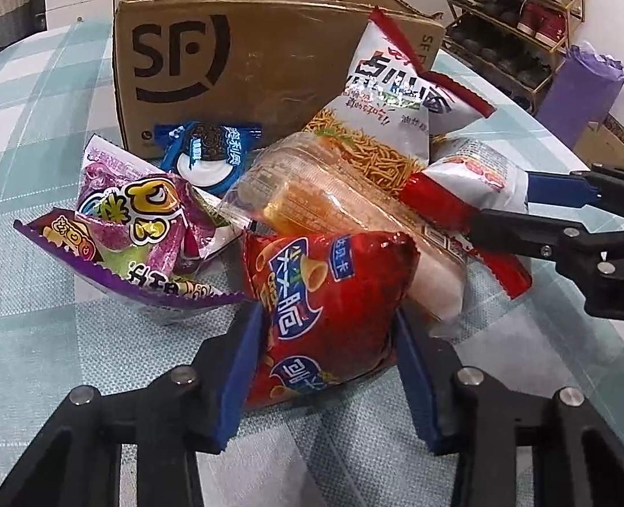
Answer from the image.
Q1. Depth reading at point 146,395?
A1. Approximately 0.072m

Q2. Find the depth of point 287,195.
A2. Approximately 0.138m

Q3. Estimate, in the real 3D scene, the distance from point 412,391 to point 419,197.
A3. Approximately 0.084m

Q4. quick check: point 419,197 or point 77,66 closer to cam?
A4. Point 419,197

